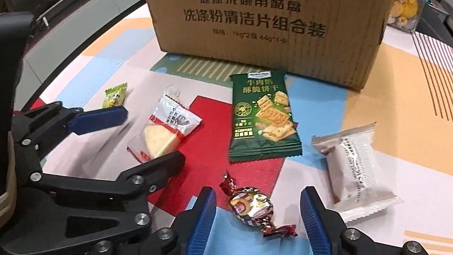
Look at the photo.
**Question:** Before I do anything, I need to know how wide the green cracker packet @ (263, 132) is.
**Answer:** approx. 4.6 centimeters

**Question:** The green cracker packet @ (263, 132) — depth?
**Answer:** approx. 16.2 centimeters

